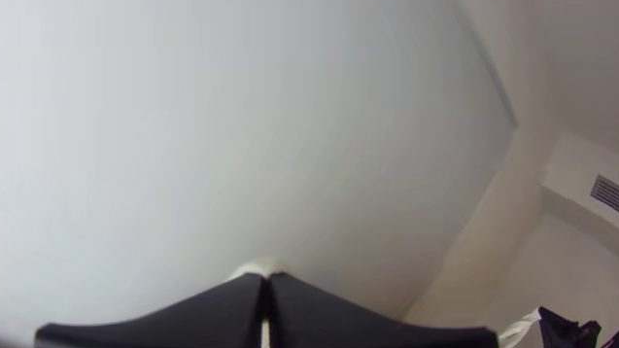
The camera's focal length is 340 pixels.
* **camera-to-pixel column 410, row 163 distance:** 863 millimetres
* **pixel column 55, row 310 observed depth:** 497 millimetres
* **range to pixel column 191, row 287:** 647 millimetres
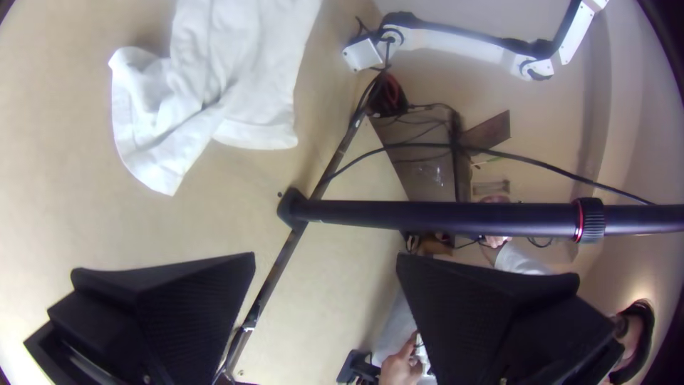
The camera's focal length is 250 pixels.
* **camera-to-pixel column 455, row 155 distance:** 823 millimetres
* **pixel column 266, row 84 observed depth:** 293 millimetres
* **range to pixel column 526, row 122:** 739 millimetres
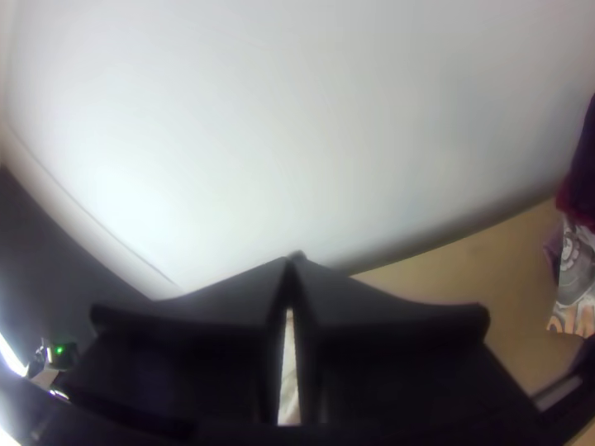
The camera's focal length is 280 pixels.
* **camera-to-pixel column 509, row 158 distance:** 452 millimetres
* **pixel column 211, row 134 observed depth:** 578 millimetres
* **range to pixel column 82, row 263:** 1429 millimetres
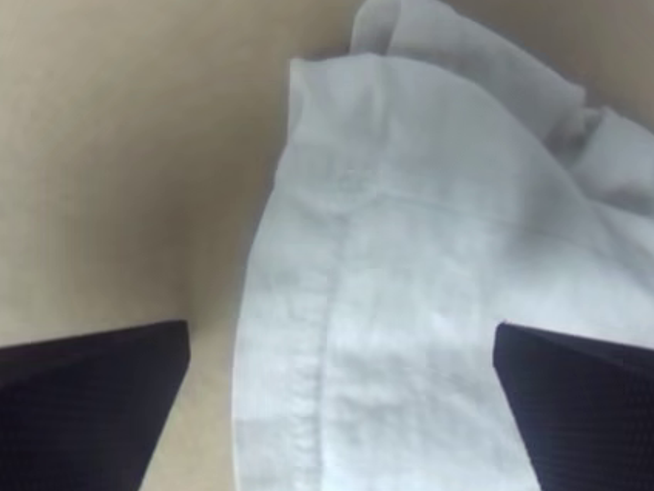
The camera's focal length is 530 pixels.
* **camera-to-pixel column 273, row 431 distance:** 132 millimetres
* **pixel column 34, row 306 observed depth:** 107 millimetres
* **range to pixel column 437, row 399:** 144 millimetres
